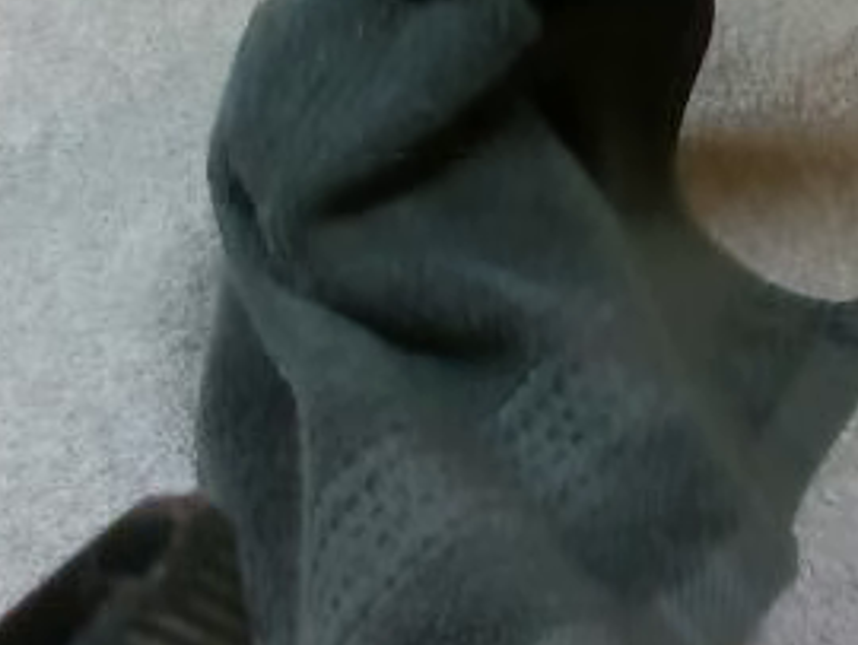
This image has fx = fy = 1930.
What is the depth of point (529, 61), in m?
0.435
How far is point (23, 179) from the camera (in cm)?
53.0
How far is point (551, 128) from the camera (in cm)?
45.5
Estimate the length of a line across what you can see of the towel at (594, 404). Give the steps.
Physical size ≈ 16.0 cm
Edge pixels: (205, 390), (850, 414)
Size in pixels = √((850 − 205)² + (414 − 390)²) = 645 px
